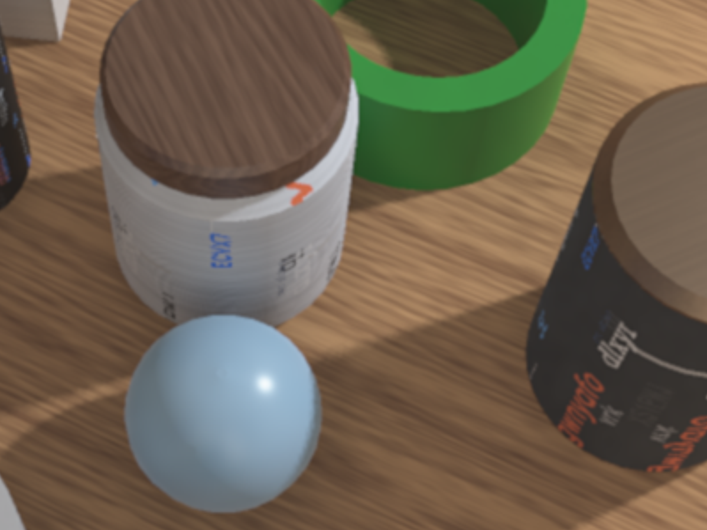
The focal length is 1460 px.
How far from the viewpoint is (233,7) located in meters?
0.412

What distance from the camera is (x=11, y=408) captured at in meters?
0.456

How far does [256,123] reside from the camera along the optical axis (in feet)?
1.295

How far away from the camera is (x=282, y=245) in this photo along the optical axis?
42.3 centimetres

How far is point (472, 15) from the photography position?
0.541 meters
